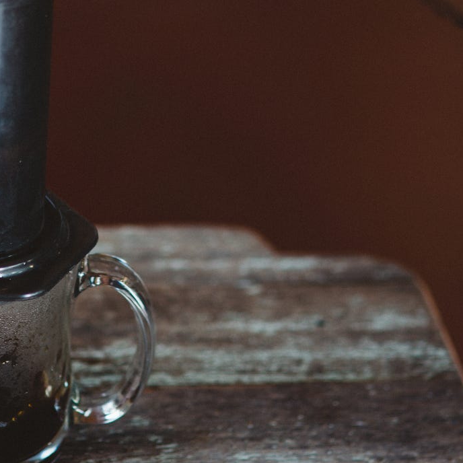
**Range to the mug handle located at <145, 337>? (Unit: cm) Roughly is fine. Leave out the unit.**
75

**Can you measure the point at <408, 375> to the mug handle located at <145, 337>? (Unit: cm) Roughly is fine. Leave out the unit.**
14

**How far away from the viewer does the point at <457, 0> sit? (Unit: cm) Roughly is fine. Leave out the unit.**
68

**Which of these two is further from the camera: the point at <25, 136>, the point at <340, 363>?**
point at <340, 363>

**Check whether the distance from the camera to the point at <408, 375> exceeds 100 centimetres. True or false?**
false

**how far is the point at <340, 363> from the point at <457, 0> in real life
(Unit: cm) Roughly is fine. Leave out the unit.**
22

